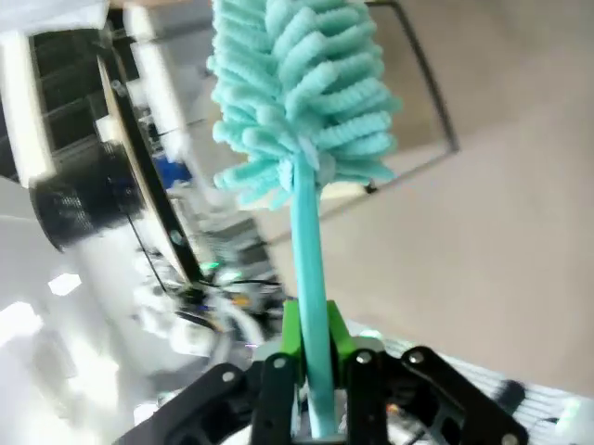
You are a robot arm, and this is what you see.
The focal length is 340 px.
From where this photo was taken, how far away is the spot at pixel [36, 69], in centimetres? Around 410.1 centimetres.
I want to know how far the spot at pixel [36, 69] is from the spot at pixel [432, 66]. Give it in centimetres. Around 662.1 centimetres.
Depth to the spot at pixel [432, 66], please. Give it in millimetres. Around 347 millimetres.
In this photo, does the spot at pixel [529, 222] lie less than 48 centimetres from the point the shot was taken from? Yes.
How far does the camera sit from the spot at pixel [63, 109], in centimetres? Around 454.9 centimetres.
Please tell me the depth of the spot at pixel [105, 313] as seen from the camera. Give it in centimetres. Around 500.7 centimetres.
